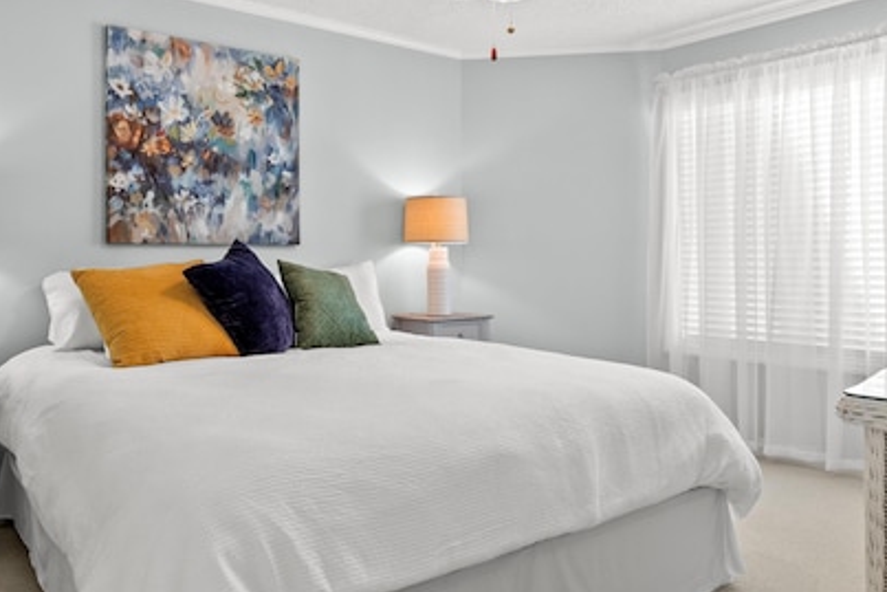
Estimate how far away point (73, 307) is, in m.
3.15
